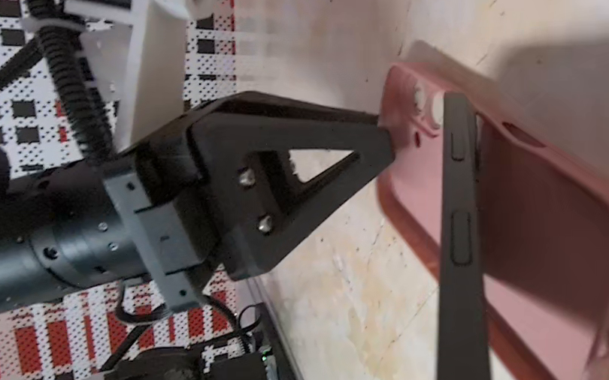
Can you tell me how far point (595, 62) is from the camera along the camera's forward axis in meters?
0.120

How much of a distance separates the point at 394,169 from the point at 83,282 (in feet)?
0.484

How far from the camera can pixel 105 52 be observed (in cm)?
23.6

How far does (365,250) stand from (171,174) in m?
0.130

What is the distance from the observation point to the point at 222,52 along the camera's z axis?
0.767m

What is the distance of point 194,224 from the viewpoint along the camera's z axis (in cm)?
22.7

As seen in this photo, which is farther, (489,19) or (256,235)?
(256,235)

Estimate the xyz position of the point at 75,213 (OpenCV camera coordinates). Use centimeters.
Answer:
(-9.0, 0.9, 25.4)

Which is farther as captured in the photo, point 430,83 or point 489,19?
point 430,83

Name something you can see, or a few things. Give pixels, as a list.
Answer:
- case (550, 239)

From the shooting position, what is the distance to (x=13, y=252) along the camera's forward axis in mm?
263

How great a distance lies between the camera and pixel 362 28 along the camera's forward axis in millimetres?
283

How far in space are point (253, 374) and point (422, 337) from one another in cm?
33.6

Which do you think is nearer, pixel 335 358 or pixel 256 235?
pixel 256 235

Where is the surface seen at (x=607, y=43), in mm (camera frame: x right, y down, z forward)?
(78, -37, 116)

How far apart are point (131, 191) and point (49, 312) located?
697 mm

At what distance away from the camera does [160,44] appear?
0.228 m

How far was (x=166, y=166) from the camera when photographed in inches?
8.83
